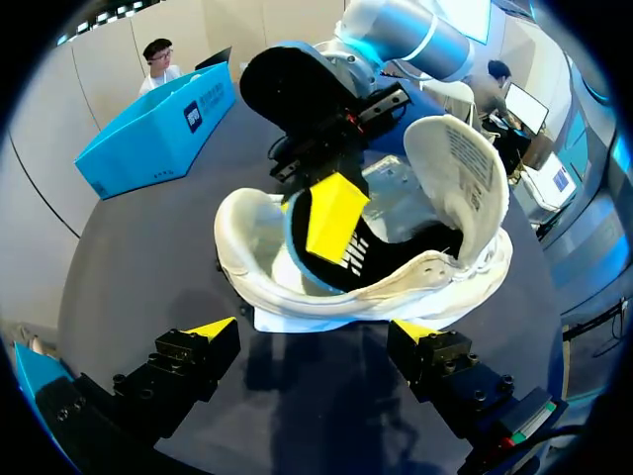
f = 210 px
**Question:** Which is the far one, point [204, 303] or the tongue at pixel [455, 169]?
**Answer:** point [204, 303]

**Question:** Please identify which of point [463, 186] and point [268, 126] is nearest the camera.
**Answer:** point [463, 186]

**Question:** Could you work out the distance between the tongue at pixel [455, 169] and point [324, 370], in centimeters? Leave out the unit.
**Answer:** 18.1

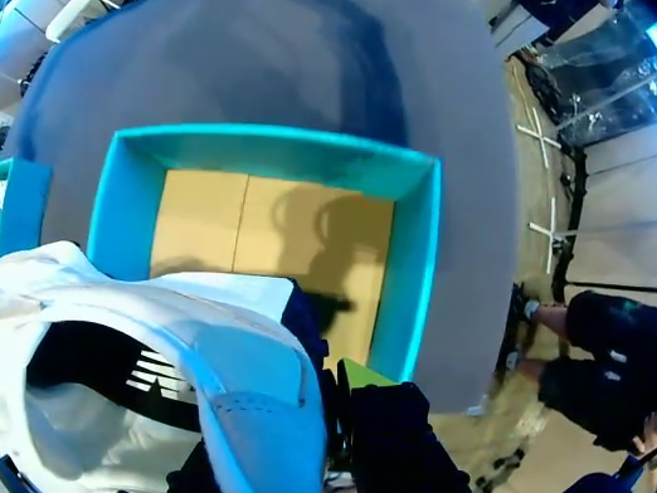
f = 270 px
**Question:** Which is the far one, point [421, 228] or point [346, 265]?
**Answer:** point [346, 265]

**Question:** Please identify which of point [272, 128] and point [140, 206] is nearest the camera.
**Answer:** point [272, 128]

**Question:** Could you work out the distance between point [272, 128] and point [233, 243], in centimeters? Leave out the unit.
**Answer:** 18.4

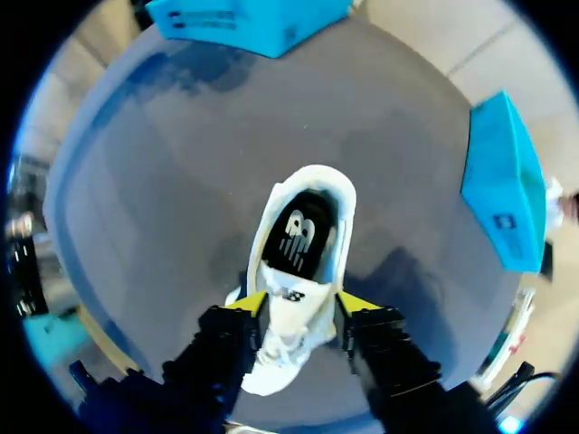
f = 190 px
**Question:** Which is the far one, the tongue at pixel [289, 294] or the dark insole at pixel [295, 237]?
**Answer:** dark insole

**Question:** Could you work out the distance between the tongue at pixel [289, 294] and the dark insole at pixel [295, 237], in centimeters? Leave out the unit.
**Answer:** 6.9

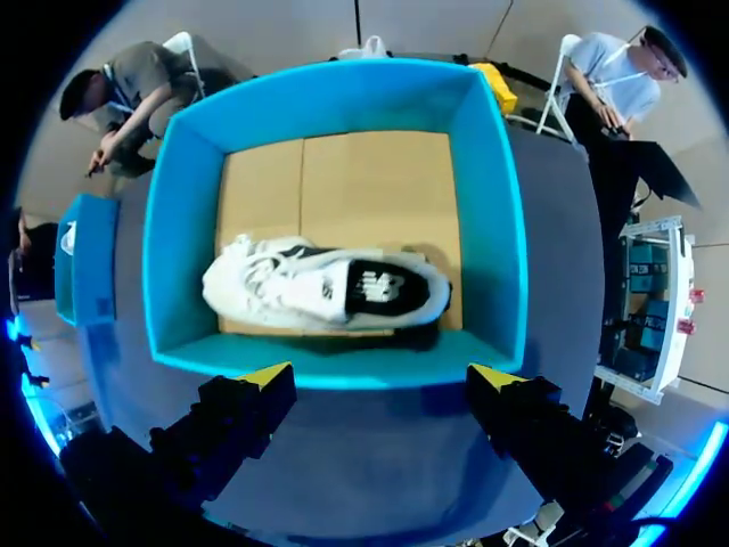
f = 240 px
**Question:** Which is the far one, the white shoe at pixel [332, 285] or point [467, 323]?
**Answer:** point [467, 323]

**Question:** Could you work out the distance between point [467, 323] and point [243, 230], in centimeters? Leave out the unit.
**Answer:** 33.1

